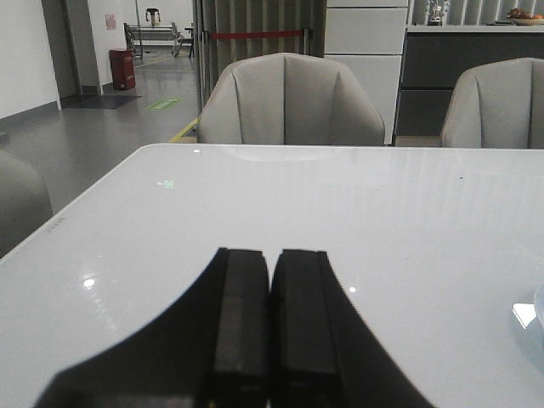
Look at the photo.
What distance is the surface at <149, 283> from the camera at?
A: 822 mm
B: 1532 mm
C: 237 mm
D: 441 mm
D
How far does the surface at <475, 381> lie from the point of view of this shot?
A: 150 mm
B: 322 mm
B
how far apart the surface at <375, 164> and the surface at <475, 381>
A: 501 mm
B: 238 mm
A
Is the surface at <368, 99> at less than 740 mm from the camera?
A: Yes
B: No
B
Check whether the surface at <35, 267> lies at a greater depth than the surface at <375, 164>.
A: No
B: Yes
A
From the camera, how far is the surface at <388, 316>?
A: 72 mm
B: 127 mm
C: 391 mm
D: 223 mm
C
